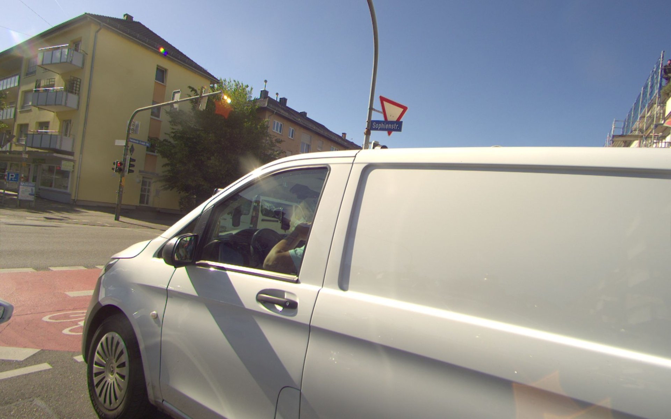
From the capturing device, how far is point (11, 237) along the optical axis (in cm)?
818

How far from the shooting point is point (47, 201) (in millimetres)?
23744

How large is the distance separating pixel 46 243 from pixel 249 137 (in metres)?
17.6

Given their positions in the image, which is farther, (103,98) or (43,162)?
(43,162)

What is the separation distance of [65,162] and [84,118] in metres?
3.11

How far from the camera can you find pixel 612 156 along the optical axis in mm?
1003

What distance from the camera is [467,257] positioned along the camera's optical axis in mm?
1494

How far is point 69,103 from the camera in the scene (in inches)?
901

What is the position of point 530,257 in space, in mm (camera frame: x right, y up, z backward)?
(763, -146, -1363)

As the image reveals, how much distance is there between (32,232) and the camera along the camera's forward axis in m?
9.38

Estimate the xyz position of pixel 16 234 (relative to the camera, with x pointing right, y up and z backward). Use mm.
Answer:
(-8107, -369, -8729)

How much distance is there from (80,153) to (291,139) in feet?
72.5

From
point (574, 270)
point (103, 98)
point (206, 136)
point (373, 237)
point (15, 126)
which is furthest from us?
point (15, 126)

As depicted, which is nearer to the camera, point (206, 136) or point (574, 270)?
point (574, 270)

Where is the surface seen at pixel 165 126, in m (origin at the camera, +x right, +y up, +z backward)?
(-14.00, 7.25, -28.08)

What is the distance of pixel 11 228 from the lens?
376 inches

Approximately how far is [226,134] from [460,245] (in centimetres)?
2509

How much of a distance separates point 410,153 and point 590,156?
0.55 metres

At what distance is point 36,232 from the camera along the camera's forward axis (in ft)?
31.0

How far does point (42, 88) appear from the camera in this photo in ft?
90.0

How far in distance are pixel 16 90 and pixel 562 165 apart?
44.0m

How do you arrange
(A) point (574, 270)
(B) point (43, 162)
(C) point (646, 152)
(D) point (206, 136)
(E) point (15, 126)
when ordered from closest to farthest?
(C) point (646, 152)
(A) point (574, 270)
(D) point (206, 136)
(B) point (43, 162)
(E) point (15, 126)

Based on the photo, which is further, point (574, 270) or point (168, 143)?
point (168, 143)
